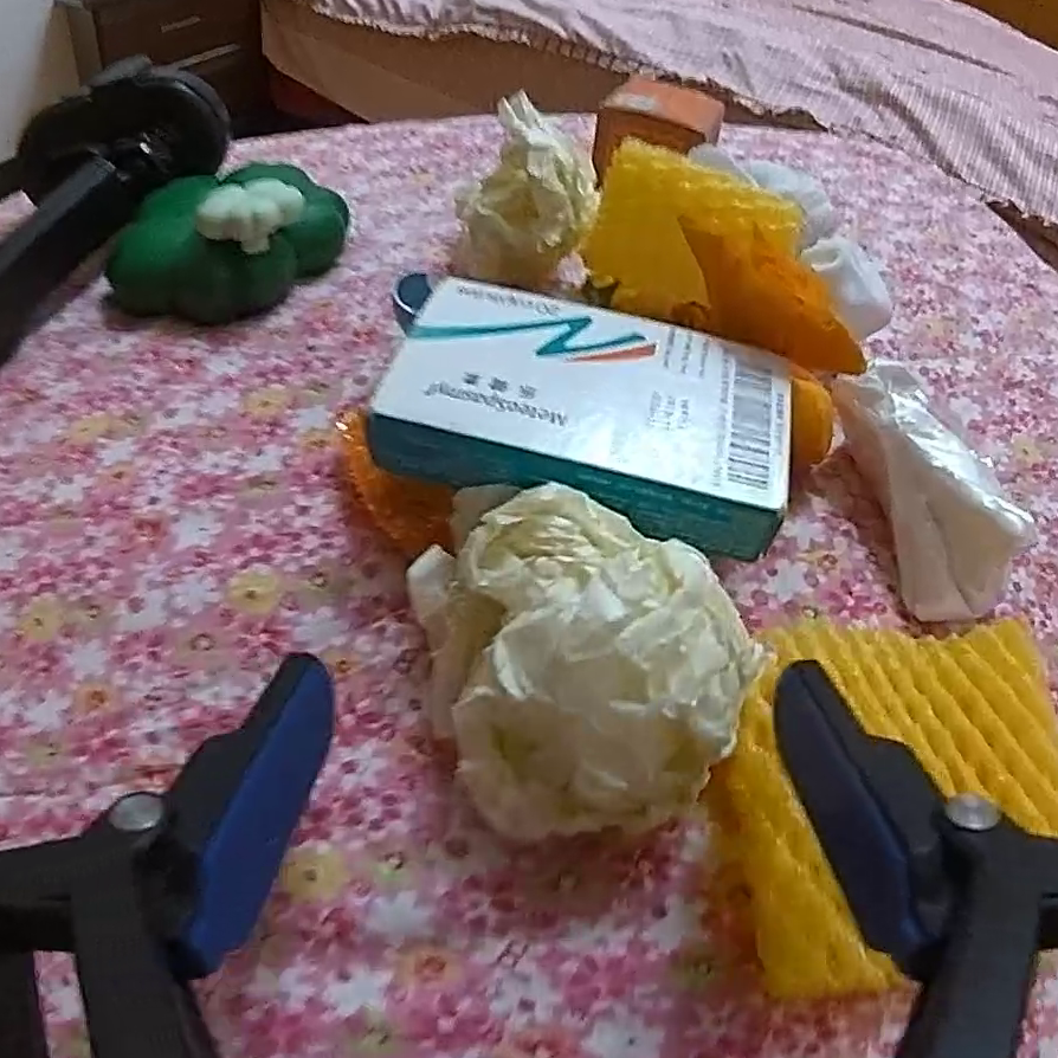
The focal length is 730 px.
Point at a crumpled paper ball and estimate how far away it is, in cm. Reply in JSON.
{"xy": [594, 658], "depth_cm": 10.4}
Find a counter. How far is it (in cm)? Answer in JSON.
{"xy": [91, 522], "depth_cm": 17.0}
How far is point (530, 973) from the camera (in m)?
0.111
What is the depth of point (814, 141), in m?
0.388
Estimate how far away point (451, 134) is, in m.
0.341
